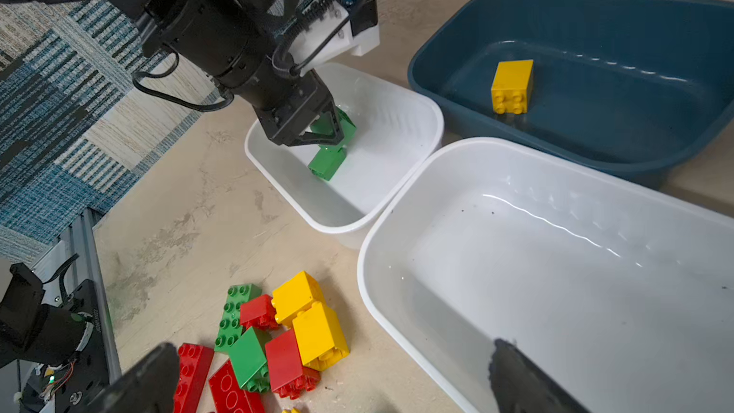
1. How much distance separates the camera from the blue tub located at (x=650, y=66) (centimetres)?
28.9 cm, roughly.
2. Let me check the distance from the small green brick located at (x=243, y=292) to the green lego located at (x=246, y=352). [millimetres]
Roughly 68 mm in a straight line.
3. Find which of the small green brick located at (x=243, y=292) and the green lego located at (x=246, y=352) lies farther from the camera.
The small green brick, by depth.
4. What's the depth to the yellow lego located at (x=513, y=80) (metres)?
About 0.323 m.
